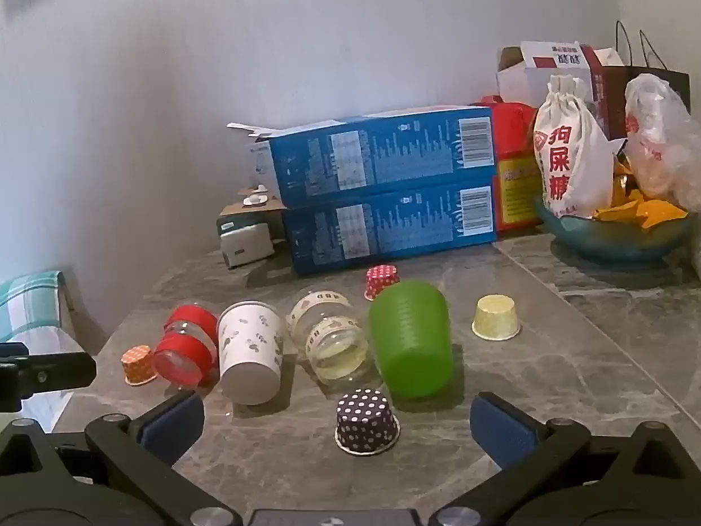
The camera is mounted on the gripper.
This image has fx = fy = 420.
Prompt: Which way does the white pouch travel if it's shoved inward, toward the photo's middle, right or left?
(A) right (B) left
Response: B

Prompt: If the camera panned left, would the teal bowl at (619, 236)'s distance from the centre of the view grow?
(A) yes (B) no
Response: A

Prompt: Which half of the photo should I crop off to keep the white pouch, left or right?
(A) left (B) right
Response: A

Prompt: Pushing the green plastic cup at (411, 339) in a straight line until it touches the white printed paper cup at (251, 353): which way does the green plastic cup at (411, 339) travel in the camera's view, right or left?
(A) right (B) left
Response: B

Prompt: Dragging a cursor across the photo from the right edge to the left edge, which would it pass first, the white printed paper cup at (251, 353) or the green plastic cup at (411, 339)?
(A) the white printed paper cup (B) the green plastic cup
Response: B

